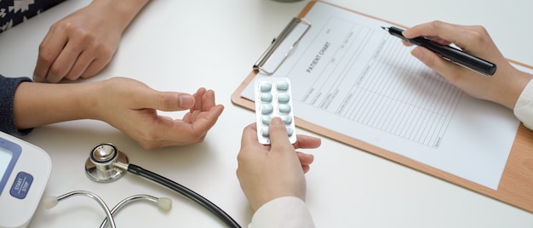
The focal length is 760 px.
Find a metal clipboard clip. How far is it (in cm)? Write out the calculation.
Location: (277, 44)
Edges: (259, 71), (304, 19)
Apparent size = √((304 - 259)² + (71 - 19)²) = 69 px
Real size ≈ 8.9 cm
Depth = focal length · real size / apparent size = 760 · 8.9 / 69 = 98.0 cm
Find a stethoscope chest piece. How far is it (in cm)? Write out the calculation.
Location: (105, 163)
Edges: (86, 173), (123, 153)
Apparent size = √((123 - 86)² + (173 - 153)²) = 42 px
Real size ≈ 4.7 cm
Depth = focal length · real size / apparent size = 760 · 4.7 / 42 = 85.0 cm
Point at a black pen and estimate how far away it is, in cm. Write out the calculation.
Location: (449, 53)
Edges: (381, 27), (495, 71)
Apparent size = √((495 - 381)² + (71 - 27)²) = 122 px
Real size ≈ 14.5 cm
Depth = focal length · real size / apparent size = 760 · 14.5 / 122 = 90.3 cm
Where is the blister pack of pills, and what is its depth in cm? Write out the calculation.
Location: (273, 106)
Edges: (269, 143), (271, 76)
Apparent size = √((271 - 269)² + (143 - 76)²) = 67 px
Real size ≈ 7.4 cm
Depth = focal length · real size / apparent size = 760 · 7.4 / 67 = 83.9 cm
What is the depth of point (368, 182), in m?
0.836
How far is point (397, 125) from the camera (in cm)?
89.0
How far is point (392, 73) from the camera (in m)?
0.954
